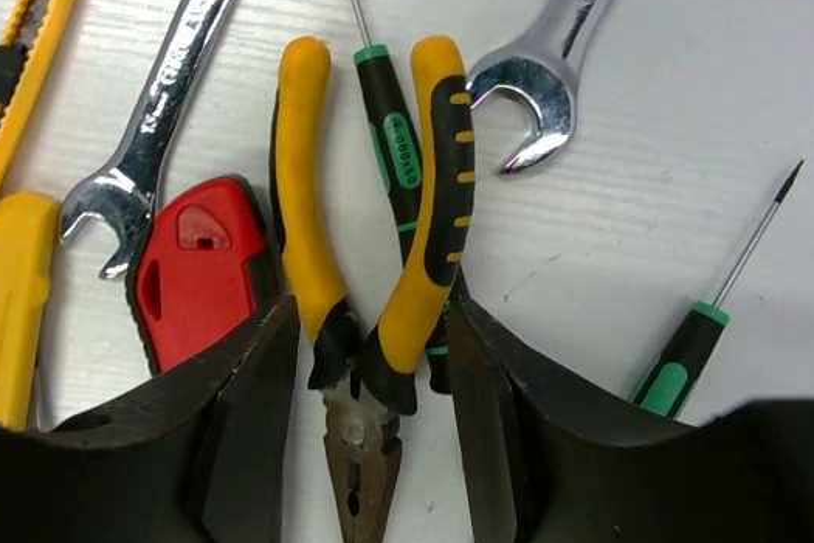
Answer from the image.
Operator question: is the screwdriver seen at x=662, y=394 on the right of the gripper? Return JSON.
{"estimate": true}
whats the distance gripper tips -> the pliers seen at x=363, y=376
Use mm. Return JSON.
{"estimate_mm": 25}
